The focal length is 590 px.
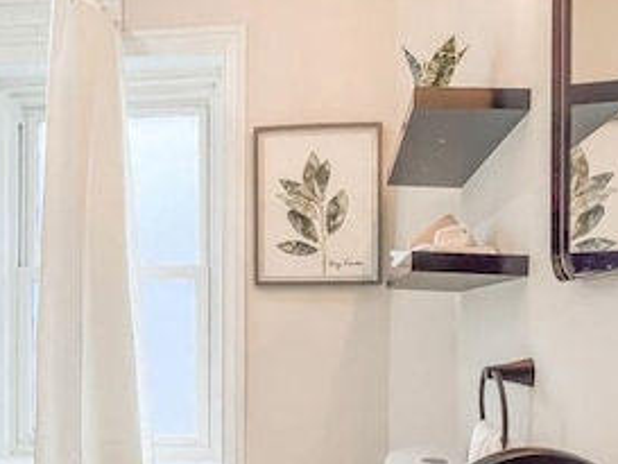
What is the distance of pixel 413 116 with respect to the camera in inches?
51.3

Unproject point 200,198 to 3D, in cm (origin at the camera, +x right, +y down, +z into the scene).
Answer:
(-40, -11, 211)

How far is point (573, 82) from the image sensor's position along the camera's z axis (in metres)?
1.04

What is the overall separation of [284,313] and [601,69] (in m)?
1.18

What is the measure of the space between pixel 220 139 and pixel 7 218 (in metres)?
0.85

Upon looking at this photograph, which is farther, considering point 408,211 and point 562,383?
point 408,211

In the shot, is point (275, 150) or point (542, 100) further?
point (275, 150)

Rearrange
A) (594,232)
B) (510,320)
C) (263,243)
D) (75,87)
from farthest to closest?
(263,243) → (75,87) → (510,320) → (594,232)

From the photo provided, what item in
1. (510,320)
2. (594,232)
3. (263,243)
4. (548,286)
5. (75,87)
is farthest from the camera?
(263,243)

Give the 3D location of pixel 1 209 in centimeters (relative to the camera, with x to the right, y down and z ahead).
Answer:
(-115, -8, 208)

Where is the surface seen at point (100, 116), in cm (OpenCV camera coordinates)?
(-62, -33, 172)

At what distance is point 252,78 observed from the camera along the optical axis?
2.01 metres

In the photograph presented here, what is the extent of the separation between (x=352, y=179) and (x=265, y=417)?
2.65ft

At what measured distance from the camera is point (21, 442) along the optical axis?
196 centimetres

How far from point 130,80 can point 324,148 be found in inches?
29.4

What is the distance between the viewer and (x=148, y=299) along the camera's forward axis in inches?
81.1

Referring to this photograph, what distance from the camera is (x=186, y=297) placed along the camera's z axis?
207cm

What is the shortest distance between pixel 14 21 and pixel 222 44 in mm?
735

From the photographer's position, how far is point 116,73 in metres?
1.80

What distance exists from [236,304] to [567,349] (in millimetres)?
1103

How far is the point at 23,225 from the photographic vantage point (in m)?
2.13

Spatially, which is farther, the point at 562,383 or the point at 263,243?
the point at 263,243

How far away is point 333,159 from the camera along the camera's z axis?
1.96 meters
